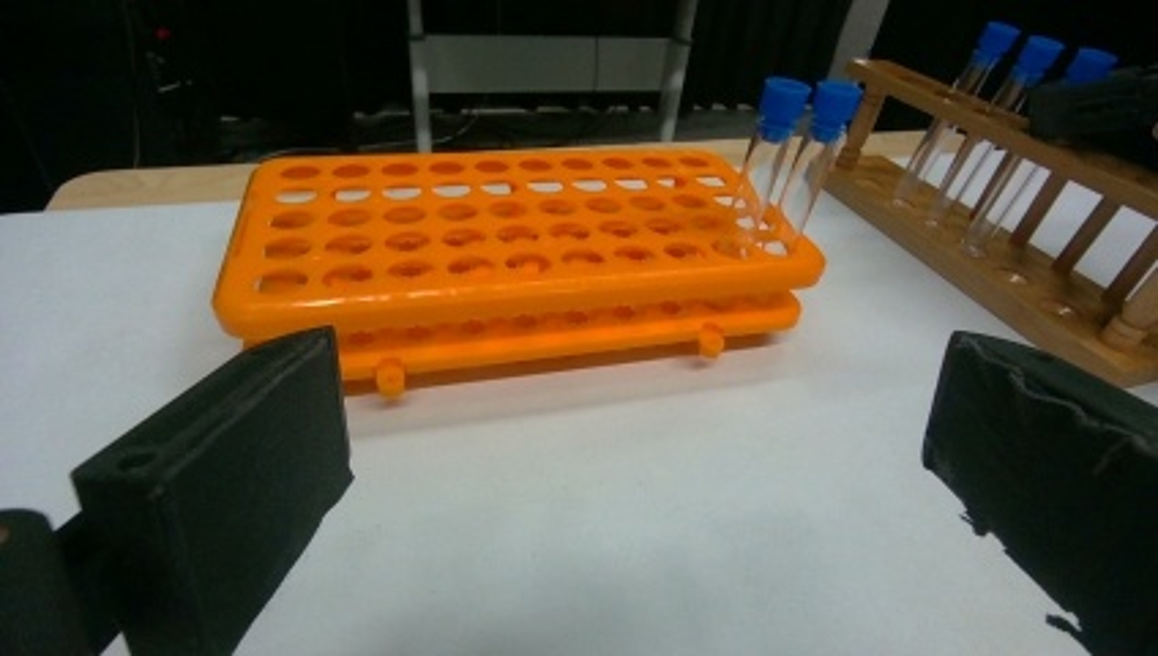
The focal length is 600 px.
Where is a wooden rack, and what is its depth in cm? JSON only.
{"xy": [1091, 323], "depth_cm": 30.2}
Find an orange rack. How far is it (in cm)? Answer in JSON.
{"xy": [471, 258], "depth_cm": 23.5}
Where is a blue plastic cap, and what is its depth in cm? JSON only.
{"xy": [1091, 64], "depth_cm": 28.6}
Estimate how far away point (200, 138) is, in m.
1.583
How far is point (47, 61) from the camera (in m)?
1.039
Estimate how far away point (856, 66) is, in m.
0.391
